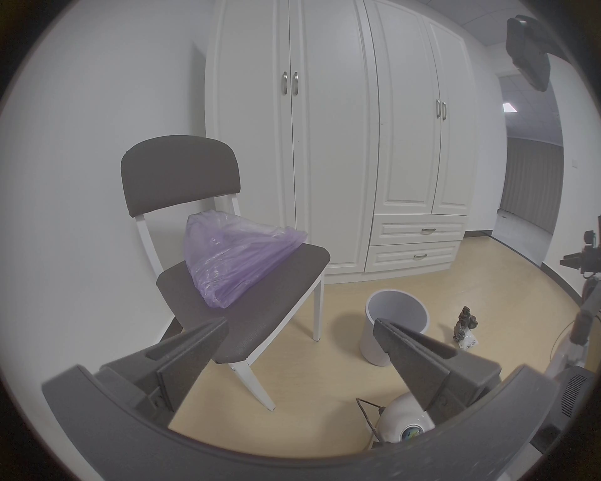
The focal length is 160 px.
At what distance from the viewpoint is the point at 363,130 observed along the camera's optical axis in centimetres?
61.6

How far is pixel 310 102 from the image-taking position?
1.841ft

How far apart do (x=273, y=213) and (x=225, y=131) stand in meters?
0.440

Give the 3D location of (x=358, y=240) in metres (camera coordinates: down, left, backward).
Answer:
(-0.005, -0.313, -0.849)

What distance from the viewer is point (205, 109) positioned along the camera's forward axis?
1.768 ft

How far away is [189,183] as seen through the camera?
1.298 ft

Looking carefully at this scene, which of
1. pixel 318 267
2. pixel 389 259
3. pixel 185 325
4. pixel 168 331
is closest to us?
pixel 185 325

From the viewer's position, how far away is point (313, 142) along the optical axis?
63.8 centimetres

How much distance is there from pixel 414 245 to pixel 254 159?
100.9 centimetres

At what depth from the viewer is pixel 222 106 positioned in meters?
0.545

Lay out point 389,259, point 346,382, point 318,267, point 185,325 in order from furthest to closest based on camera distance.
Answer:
point 389,259 > point 346,382 > point 318,267 > point 185,325

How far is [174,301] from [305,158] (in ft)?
2.260

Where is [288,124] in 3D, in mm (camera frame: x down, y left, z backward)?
(-497, 50, -601)

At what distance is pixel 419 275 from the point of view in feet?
3.236

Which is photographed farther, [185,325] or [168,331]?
[168,331]

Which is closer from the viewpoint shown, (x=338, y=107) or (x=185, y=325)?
(x=185, y=325)

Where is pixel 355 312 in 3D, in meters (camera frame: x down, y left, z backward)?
(0.367, -0.279, -0.764)

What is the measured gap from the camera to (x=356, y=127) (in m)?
0.609

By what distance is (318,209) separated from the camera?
0.770 m

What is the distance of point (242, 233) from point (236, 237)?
31 millimetres

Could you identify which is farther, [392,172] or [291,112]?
[392,172]

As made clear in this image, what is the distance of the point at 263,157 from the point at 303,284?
588mm

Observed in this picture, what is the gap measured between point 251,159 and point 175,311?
2.115ft
